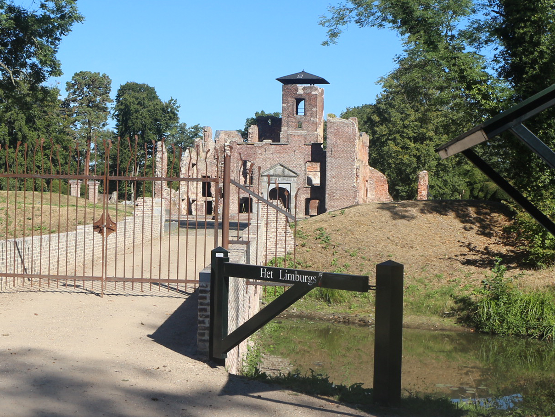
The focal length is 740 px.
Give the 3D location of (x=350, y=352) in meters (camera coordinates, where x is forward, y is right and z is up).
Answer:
(11.12, 1.06, -2.13)

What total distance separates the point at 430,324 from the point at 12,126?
37355mm

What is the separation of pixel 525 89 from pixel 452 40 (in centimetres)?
274

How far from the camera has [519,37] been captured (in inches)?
788

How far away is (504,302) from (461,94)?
308 inches

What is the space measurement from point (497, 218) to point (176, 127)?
45.9 m

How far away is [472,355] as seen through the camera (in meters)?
11.5

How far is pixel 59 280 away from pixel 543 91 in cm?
972

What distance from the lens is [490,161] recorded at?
2494 cm

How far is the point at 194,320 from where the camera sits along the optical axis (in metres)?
9.13

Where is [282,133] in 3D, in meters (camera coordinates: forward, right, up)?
(39.27, 0.21, 3.95)

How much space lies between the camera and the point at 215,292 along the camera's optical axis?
6.86 m

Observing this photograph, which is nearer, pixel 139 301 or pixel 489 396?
pixel 489 396

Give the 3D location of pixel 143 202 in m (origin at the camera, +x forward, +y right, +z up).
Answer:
(16.97, -3.13, 0.13)

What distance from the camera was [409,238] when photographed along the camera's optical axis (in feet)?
64.8

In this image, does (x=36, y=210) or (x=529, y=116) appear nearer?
(x=529, y=116)

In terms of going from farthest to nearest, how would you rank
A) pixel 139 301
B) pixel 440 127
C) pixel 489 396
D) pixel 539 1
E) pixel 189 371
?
pixel 440 127
pixel 539 1
pixel 139 301
pixel 489 396
pixel 189 371

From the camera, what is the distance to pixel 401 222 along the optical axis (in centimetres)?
2093

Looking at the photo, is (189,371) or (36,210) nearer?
(189,371)

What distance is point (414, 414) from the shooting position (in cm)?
559

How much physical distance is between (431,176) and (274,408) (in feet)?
121

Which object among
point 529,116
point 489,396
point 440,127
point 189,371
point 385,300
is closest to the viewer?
point 529,116

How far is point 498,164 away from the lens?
2649cm
